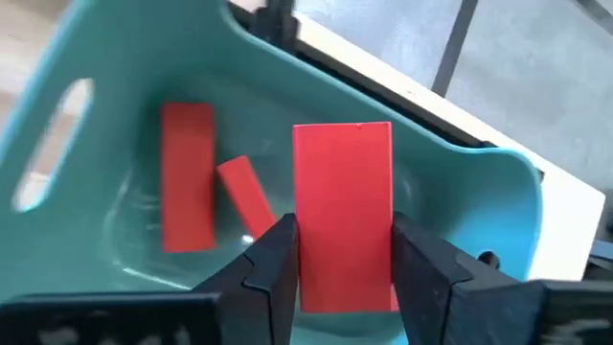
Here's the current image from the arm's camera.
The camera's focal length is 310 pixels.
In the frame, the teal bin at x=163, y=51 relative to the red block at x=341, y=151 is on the left.
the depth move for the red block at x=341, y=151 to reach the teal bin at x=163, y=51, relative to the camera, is farther
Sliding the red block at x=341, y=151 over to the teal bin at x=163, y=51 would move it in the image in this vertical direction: up.
